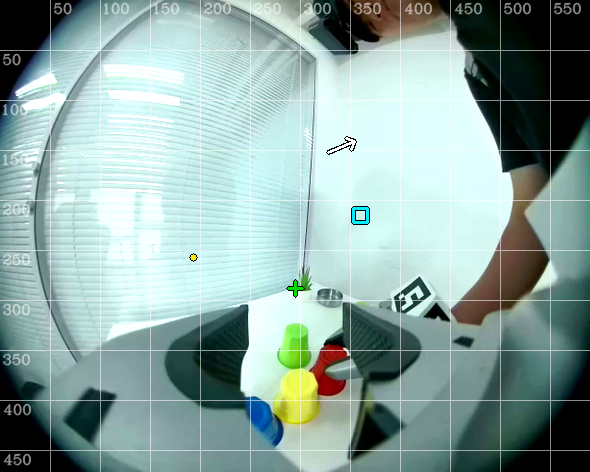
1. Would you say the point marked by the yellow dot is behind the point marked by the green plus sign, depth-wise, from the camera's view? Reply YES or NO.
NO.
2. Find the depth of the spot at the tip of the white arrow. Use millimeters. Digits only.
561
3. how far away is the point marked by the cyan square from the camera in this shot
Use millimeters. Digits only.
552
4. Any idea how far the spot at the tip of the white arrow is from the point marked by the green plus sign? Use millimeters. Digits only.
750
